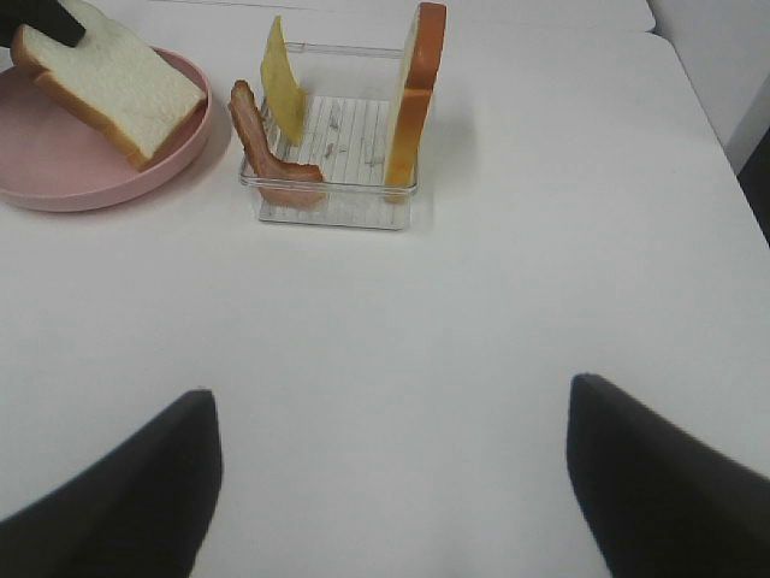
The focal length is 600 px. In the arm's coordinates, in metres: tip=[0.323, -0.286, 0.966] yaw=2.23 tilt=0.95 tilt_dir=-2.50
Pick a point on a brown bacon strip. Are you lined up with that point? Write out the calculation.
Brown bacon strip: pixel (247, 119)
Going straight down, the gripper lands at: (360, 577)
Gap right in the picture: about -0.089 m
Gap up in the picture: about 0.294 m
Picture right, in the arm's axes = (cos(yaw), sin(yaw)) = (cos(2.23), sin(2.23)) = (-0.612, 0.790)
Picture up, in the arm's axes = (-sin(yaw), cos(yaw)) = (-0.790, -0.612)
Move = gap right * picture right + gap up * picture up = -0.089 * (-0.612, 0.790) + 0.294 * (-0.790, -0.612) = (-0.178, -0.250) m
New position = tip + move = (0.323, -0.286) + (-0.178, -0.250) = (0.145, -0.536) m
Length of the move = sqrt((-0.178)^2 + (-0.250)^2) = 0.307 m
Lined up (within 0.02 m)? 0.307 >= 0.02, so no
